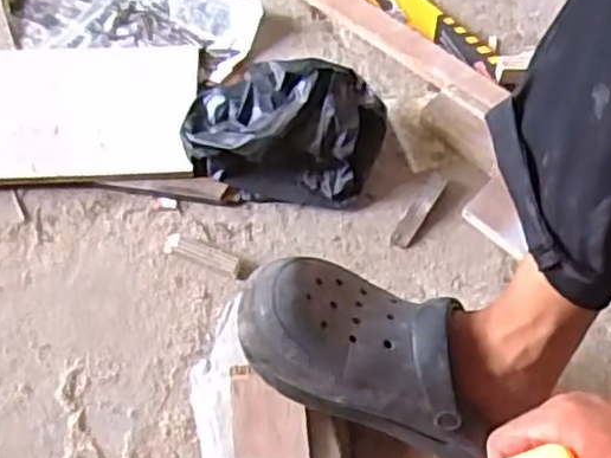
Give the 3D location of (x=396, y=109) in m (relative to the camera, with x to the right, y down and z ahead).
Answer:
(0.099, -0.129, 0.833)

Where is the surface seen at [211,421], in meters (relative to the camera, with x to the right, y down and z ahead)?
(-0.076, 0.158, 0.625)

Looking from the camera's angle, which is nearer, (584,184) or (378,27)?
(584,184)

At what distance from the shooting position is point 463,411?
0.58m

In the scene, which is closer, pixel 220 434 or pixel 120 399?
pixel 220 434

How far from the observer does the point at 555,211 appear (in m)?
0.51

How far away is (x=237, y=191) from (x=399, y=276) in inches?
7.36

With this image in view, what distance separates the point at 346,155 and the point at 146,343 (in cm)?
26.2

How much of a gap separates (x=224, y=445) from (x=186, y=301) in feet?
0.59

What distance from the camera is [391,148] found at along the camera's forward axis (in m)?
0.83

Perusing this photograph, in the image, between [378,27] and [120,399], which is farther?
[378,27]

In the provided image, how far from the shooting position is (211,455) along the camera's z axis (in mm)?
617

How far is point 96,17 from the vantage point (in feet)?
2.98

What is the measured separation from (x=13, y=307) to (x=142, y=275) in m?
0.12

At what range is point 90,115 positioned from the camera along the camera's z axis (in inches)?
32.55

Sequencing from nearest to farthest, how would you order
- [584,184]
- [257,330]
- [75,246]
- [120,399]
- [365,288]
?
[584,184], [257,330], [365,288], [120,399], [75,246]

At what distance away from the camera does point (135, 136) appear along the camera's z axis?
0.81m

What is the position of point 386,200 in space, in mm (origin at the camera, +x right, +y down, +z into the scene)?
(85, -29, 792)

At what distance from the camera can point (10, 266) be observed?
0.76 m

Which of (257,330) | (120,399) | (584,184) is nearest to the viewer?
(584,184)

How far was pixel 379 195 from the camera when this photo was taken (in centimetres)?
79.4

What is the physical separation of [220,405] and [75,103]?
390 millimetres

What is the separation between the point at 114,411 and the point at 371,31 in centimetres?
49.8
